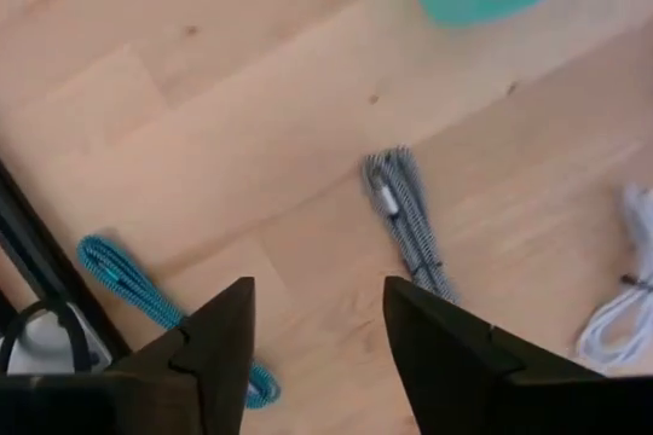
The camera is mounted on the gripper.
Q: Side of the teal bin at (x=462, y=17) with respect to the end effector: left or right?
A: Right.
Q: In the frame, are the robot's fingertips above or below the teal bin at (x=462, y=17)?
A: Below.
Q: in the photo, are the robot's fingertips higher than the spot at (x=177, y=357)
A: Yes.
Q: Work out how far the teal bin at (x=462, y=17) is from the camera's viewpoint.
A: 23.7 centimeters.
